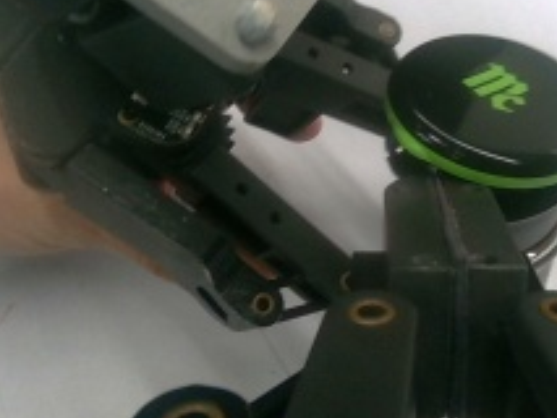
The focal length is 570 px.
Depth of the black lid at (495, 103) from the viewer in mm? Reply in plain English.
Approximately 101 millimeters.
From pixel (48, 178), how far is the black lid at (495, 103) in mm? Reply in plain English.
That's roughly 92 millimeters.
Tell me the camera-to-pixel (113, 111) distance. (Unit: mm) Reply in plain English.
It's 118 millimeters away.
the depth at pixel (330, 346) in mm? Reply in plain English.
I'd say 63 millimeters.
